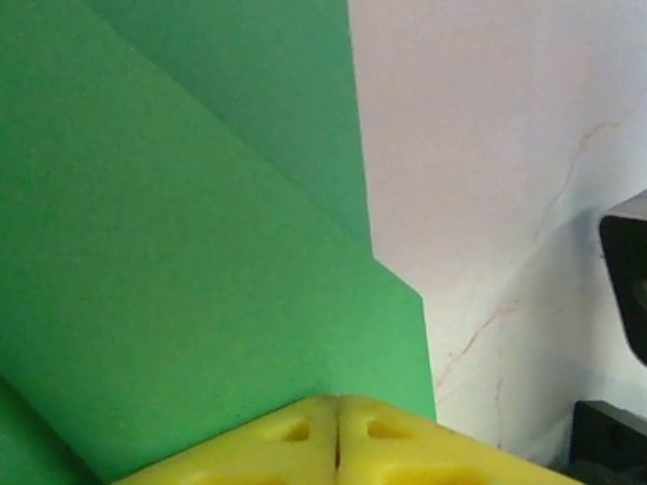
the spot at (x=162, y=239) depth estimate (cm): 7
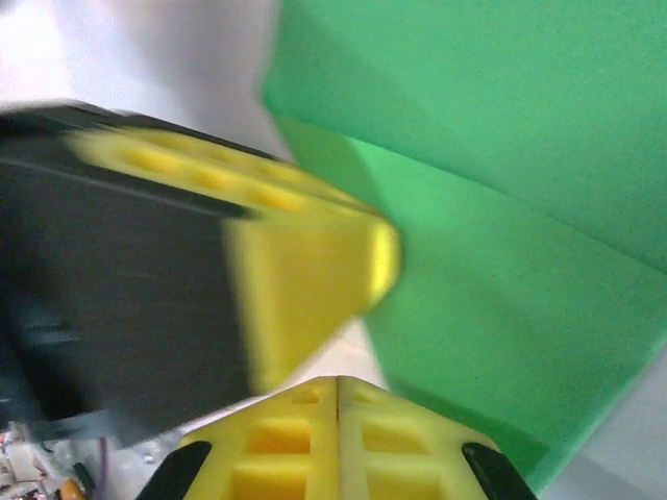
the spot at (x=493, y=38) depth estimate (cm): 7
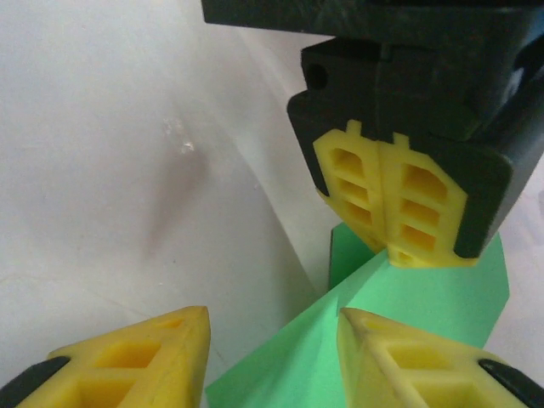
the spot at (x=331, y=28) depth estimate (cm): 6
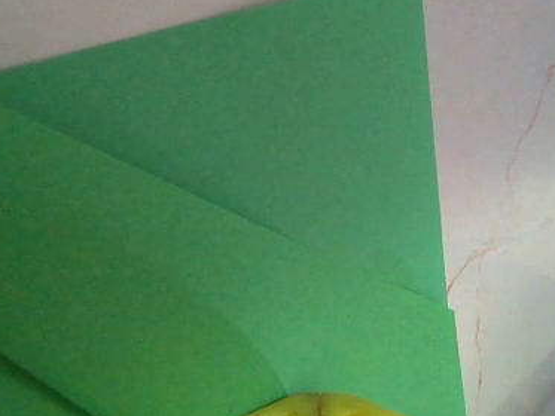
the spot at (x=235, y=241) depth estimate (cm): 8
